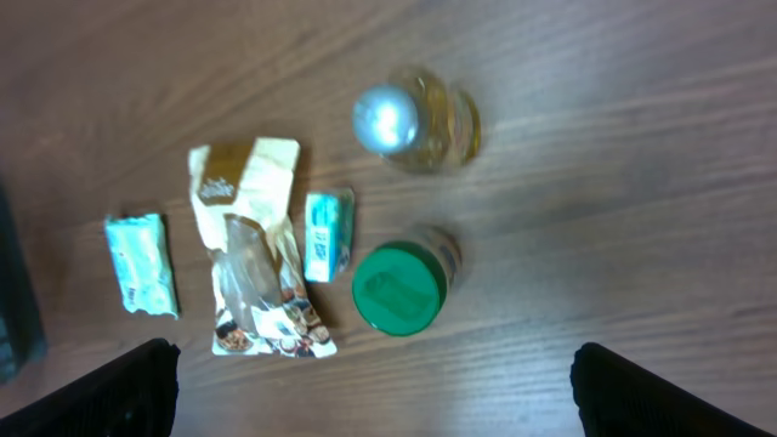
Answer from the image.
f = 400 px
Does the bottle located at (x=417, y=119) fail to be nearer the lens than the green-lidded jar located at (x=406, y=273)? no
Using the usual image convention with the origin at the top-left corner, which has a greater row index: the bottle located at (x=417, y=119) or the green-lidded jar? the green-lidded jar
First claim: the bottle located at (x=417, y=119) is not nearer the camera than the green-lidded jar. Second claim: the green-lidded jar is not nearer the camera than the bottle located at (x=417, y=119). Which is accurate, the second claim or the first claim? the second claim
